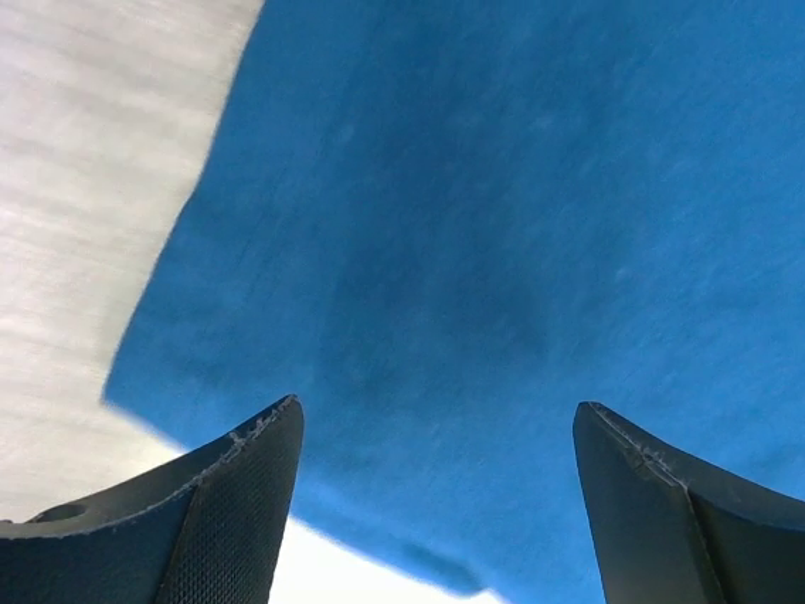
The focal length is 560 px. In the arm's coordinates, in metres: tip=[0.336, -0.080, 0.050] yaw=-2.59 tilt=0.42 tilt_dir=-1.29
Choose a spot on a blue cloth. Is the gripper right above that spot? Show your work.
Blue cloth: at (471, 219)
Spot straight below the gripper: (429, 347)
Offset right in the image ≈ 0.012 m
Offset up in the image ≈ 0.043 m
Image right, in the arm's axes = (cos(yaw), sin(yaw)) = (cos(-2.59), sin(-2.59)) = (-0.852, -0.524)
Image up, in the arm's axes = (-sin(yaw), cos(yaw)) = (0.524, -0.852)
Move = offset right × image right + offset up × image up = 0.012 × (-0.852, -0.524) + 0.043 × (0.524, -0.852) = (0.012, -0.043) m
New position = tip + move = (0.336, -0.080) + (0.012, -0.043) = (0.348, -0.123) m
Distance to move = √(0.012² + (-0.043)²) = 0.045 m
Lined up (within 0.02 m)? 0.045 ≥ 0.02, so no
